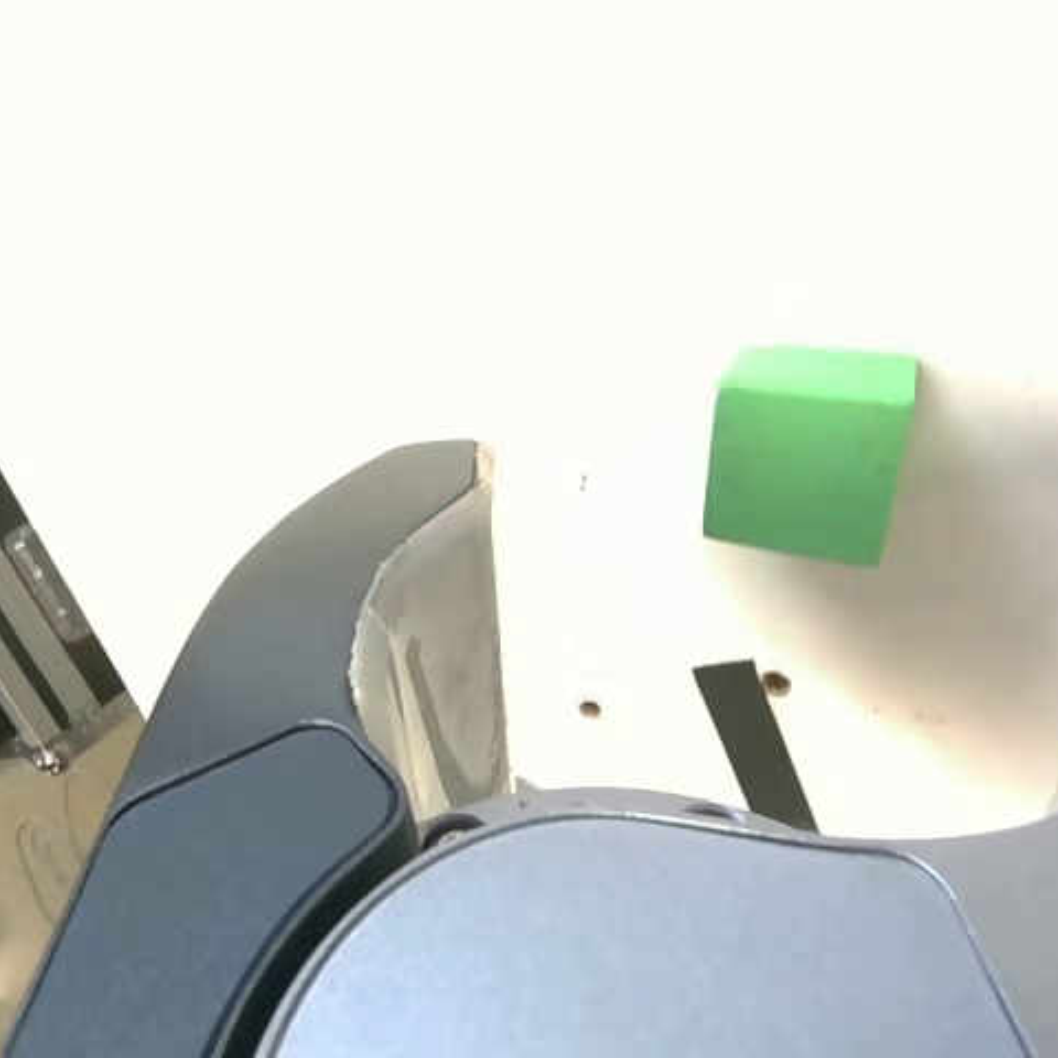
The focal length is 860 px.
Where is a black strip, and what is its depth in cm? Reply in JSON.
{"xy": [735, 695], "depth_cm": 26.8}
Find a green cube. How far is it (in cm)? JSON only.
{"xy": [812, 424], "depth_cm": 18.3}
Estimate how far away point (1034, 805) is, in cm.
24.0
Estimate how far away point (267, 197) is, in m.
0.264
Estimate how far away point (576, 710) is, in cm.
29.8
